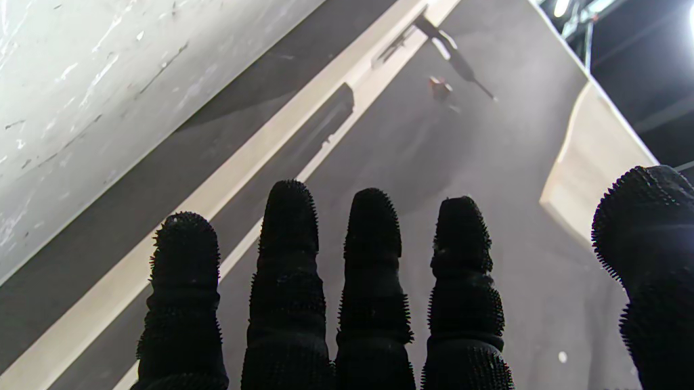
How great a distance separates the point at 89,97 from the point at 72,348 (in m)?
0.259

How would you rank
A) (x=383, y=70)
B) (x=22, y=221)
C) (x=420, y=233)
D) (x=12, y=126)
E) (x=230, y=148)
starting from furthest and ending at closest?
(x=383, y=70)
(x=420, y=233)
(x=230, y=148)
(x=22, y=221)
(x=12, y=126)

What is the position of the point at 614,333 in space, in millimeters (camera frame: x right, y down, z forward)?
(577, 299, 759)

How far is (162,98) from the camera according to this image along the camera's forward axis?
1.321 feet

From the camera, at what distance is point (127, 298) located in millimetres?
420

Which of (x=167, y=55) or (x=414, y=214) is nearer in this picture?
(x=167, y=55)

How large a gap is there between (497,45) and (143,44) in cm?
84.9

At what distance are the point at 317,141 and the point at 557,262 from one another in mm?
561

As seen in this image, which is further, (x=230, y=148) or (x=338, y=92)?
(x=338, y=92)

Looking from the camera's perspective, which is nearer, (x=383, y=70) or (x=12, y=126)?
(x=12, y=126)

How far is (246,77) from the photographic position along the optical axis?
0.576 m

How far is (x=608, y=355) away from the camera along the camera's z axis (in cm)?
72.7

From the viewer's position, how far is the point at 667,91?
315.2 centimetres

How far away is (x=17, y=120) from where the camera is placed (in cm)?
24.4

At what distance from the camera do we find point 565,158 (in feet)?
2.906

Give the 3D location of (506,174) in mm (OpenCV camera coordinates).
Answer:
(340, -44, 771)

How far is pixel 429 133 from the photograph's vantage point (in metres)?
0.713

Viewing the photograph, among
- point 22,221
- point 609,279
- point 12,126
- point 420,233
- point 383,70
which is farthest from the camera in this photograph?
point 609,279

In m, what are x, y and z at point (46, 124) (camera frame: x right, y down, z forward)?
(-0.211, -0.049, 0.271)

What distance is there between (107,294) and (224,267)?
0.124 metres

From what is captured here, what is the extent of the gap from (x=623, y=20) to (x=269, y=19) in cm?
436.7

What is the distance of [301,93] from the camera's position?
61.3cm

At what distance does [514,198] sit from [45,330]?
766 mm
